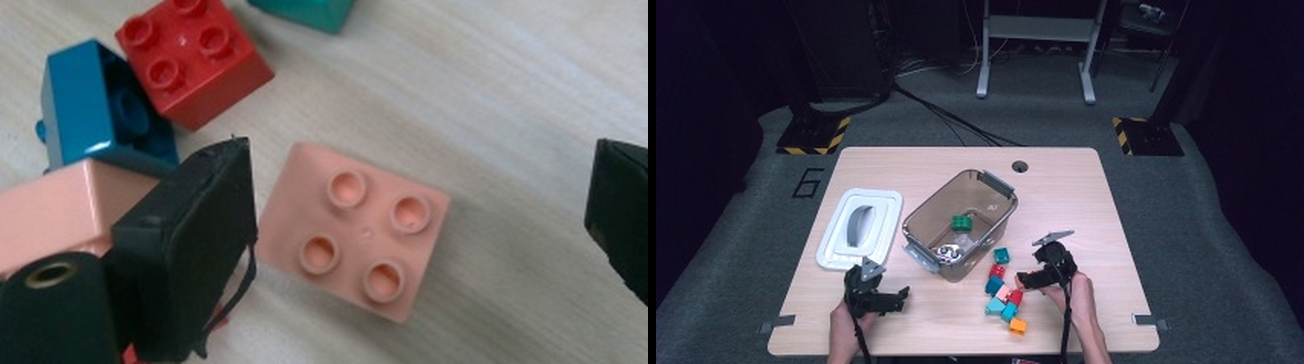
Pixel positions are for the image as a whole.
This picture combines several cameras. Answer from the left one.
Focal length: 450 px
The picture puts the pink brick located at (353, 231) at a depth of 0.109 meters.
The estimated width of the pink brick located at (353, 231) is 0.042 meters.
